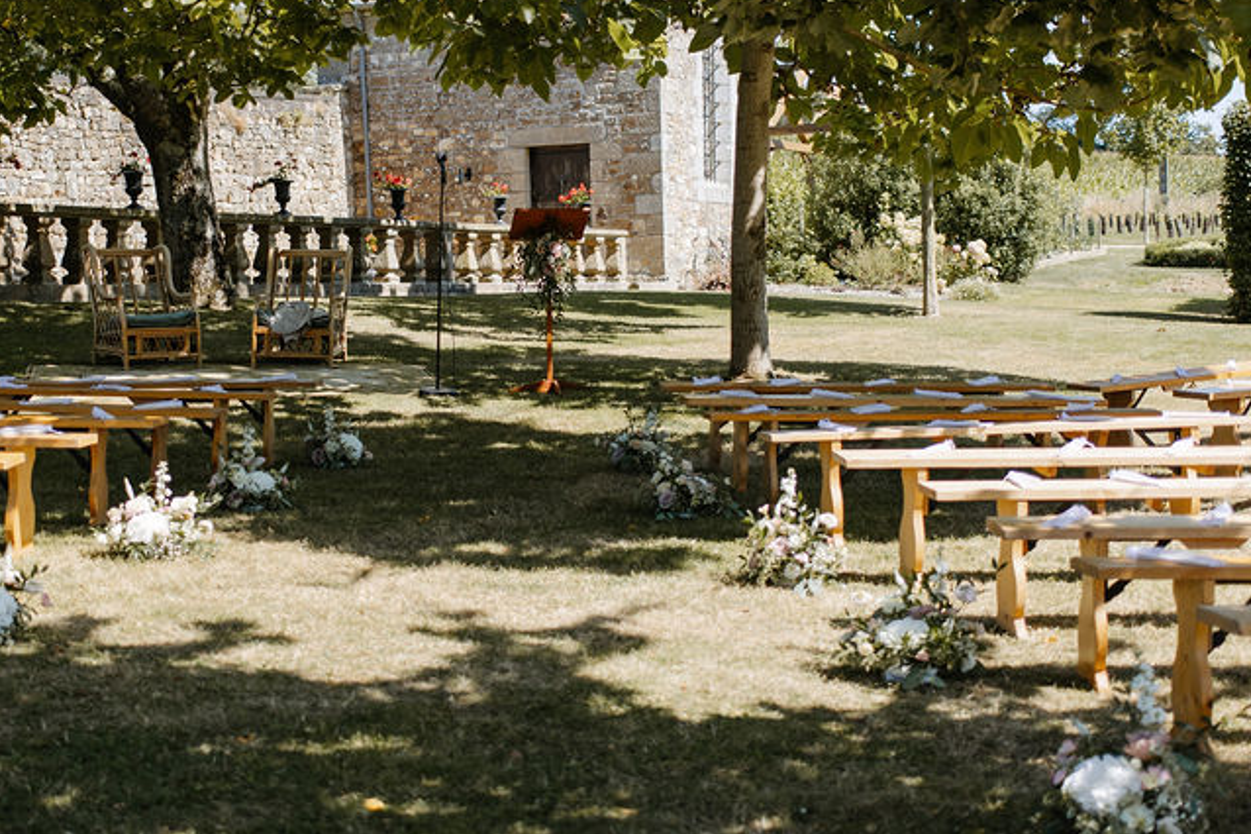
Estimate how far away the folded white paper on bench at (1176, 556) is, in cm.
417.2
